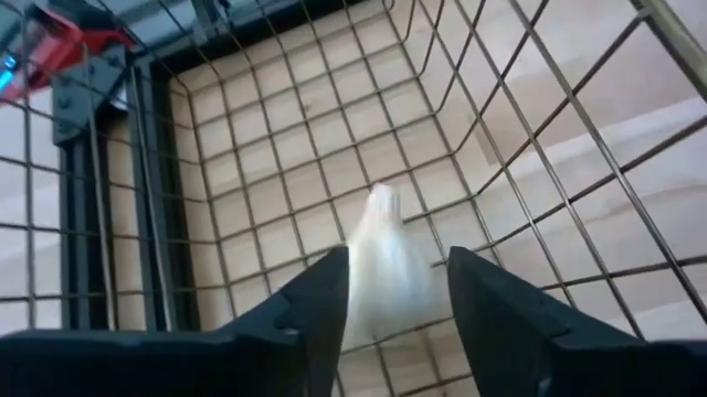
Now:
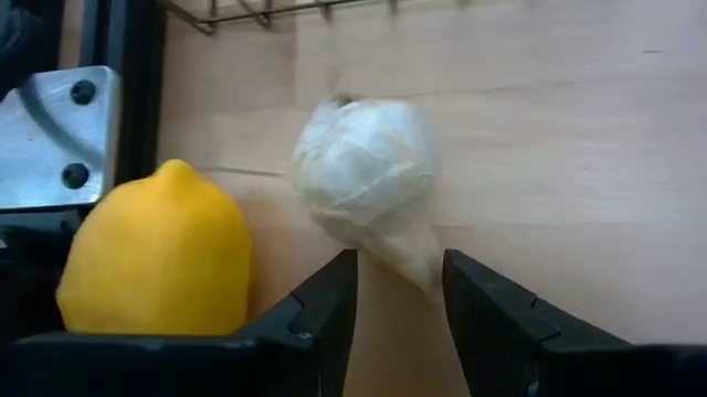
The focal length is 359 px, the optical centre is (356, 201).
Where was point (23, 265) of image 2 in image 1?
on the gripper
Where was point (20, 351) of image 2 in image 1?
on the gripper
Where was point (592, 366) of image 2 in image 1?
on the gripper
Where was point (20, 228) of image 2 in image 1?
moved
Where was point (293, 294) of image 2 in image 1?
on the gripper
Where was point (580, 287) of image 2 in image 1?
out of view
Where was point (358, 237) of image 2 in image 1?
moved
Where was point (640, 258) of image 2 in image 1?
out of view
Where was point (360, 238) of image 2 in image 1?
moved
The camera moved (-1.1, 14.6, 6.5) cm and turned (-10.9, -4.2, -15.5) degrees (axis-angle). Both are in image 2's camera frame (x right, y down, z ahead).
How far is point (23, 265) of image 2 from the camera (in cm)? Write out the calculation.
In image 1: it moves with the camera, so can't triangulate
Estimated depth ≈ 10.8 cm
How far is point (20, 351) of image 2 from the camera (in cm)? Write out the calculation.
In image 1: it moves with the camera, so can't triangulate
Estimated depth ≈ 3.6 cm
